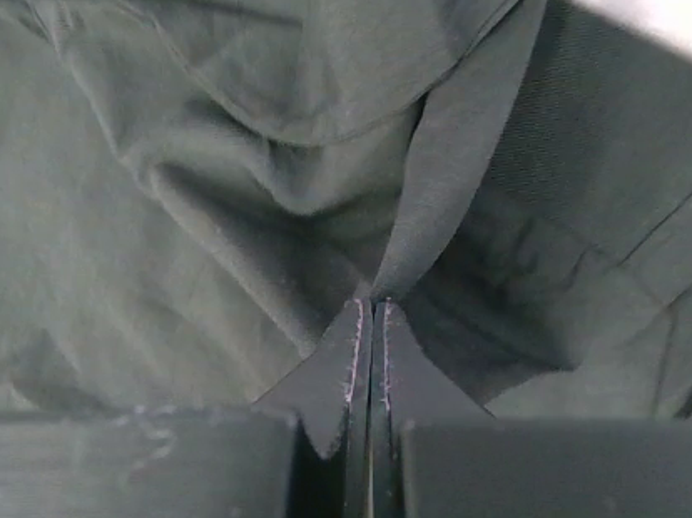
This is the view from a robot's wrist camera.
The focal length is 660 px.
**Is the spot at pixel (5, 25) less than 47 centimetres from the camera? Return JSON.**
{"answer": true}

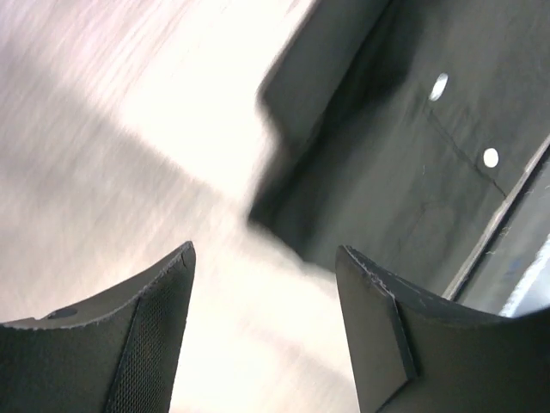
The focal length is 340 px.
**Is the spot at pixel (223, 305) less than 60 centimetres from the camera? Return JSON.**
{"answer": true}

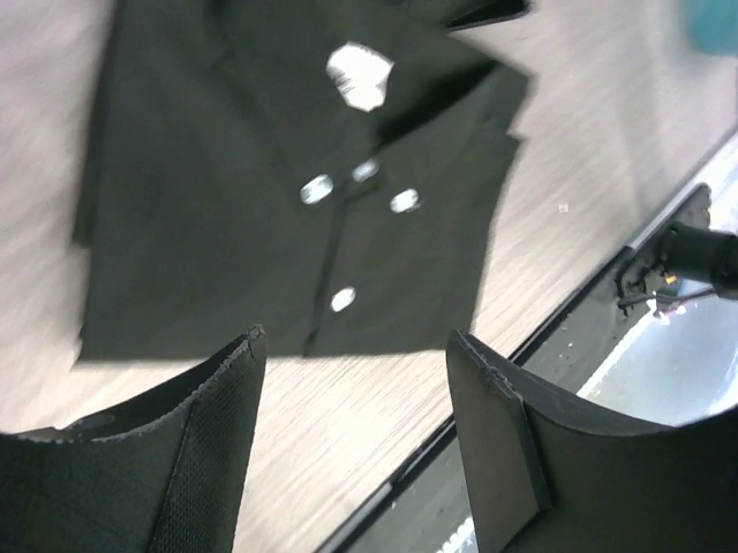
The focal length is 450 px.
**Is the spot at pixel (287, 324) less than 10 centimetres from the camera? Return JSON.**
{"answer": false}

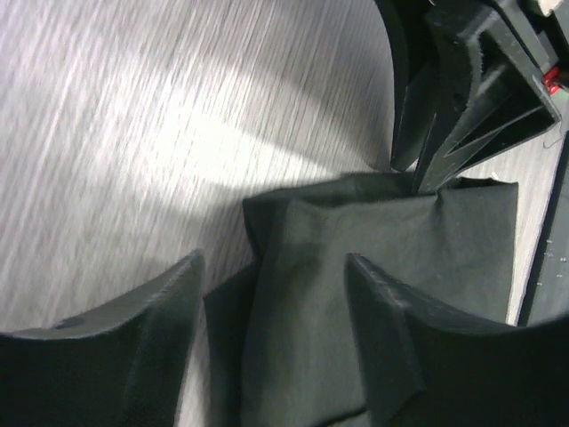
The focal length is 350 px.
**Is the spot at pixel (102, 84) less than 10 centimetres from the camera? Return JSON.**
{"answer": false}

